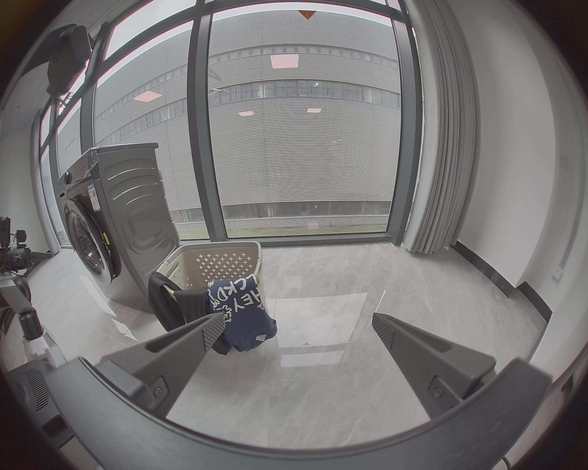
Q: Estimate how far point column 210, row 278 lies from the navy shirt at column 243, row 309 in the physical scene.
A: Estimated: 38cm.
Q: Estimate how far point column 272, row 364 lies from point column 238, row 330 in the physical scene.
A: Estimated: 24cm.
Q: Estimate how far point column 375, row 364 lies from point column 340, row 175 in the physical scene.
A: Estimated: 114cm.
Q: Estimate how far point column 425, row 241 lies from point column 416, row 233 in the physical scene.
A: Estimated: 11cm.
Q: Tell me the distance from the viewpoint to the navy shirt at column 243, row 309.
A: Estimated at 41cm.
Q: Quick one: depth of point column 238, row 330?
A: Point column 238, row 330 sits about 41cm away.
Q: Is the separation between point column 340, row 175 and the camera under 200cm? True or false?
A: true
